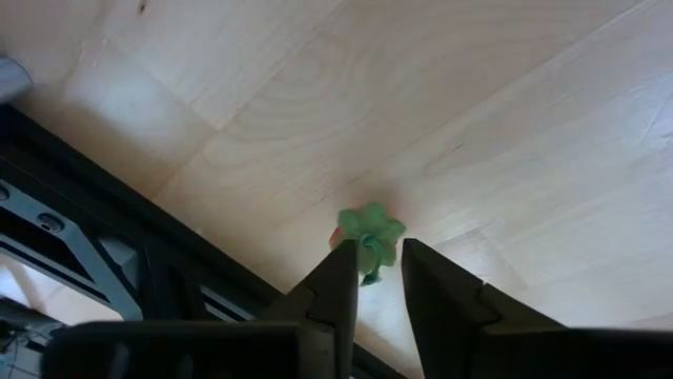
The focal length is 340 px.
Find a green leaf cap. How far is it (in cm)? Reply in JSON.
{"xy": [368, 234], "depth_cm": 12.3}
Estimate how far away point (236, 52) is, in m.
0.094
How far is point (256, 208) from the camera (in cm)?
13.3
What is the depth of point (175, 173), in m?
0.125
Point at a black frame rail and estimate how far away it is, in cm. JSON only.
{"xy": [126, 262], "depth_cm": 13.5}
